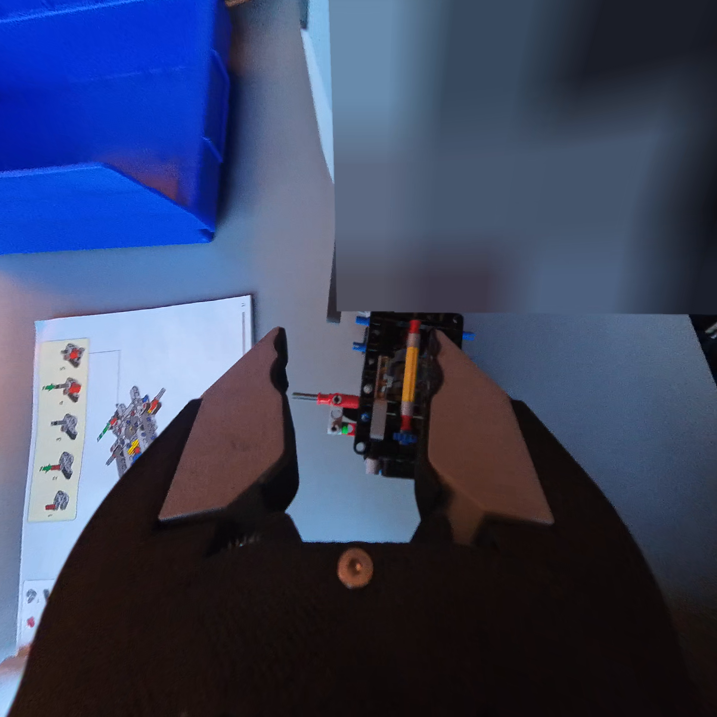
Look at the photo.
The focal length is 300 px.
the booklet at (147, 349) depth (millimeters): 251
the surface at (164, 383) camera depth (millimeters): 244
distance from camera to the surface at (678, 425) (millimeters): 198
the surface at (677, 644) range from camera (millimeters): 45
the surface at (83, 307) or the surface at (667, 337) farther away: surface at (83, 307)
measured depth of the surface at (161, 361) (millimeters): 248
lens-to-surface at (33, 602) distance (millimeters): 228
